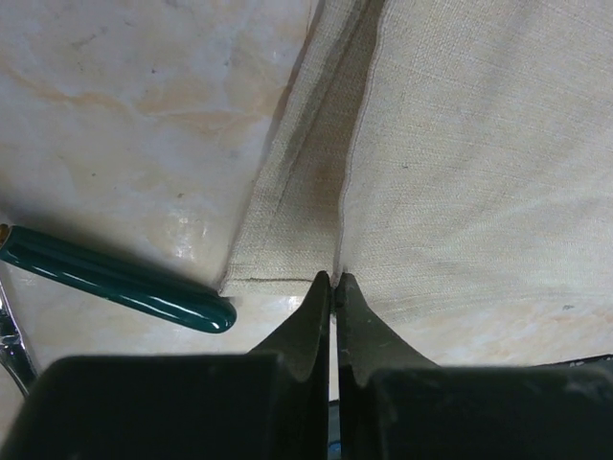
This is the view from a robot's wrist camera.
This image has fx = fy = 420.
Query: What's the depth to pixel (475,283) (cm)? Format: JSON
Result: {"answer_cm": 21.0}
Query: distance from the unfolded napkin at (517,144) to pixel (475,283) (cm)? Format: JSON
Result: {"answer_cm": 8.4}
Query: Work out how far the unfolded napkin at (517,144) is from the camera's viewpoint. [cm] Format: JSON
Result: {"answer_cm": 15.2}
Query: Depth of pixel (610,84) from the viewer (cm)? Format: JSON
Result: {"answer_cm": 14.3}
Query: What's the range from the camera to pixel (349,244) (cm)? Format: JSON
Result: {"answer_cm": 16.8}
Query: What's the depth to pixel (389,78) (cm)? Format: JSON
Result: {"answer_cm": 12.3}
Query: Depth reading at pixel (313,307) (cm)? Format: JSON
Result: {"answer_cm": 10.9}
